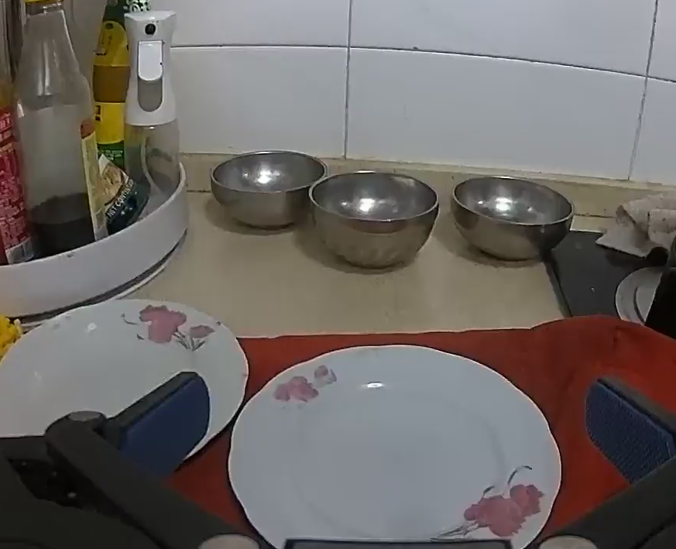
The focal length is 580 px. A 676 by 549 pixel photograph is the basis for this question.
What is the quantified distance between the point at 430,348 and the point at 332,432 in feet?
0.299

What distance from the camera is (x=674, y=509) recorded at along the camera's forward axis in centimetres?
6.0

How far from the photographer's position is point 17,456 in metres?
0.079

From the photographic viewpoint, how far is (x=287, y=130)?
24.93 inches

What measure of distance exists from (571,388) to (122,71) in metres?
0.491

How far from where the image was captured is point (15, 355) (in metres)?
0.361

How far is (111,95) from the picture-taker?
537mm

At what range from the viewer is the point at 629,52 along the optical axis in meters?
0.537

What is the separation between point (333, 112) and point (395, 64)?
0.086m

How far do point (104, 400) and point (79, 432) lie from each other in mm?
289

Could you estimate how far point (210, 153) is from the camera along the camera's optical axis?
657mm

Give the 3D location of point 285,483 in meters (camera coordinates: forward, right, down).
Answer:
(0.288, -0.029, 0.109)

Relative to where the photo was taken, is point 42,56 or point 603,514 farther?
point 42,56

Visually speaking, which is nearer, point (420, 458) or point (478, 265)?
point (420, 458)

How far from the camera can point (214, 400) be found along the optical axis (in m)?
0.341

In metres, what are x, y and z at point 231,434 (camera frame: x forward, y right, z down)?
(0.324, -0.063, 0.092)

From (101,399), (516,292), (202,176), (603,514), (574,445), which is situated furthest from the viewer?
(202,176)

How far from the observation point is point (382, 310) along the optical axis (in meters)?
0.458

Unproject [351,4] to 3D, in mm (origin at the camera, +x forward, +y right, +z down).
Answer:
(557, 9, -280)

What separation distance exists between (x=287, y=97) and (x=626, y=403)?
0.564 meters

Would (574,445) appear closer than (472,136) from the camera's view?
Yes

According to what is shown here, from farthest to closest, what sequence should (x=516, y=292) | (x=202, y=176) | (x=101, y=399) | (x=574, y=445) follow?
(x=202, y=176), (x=516, y=292), (x=101, y=399), (x=574, y=445)

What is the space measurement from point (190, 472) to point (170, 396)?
204 millimetres
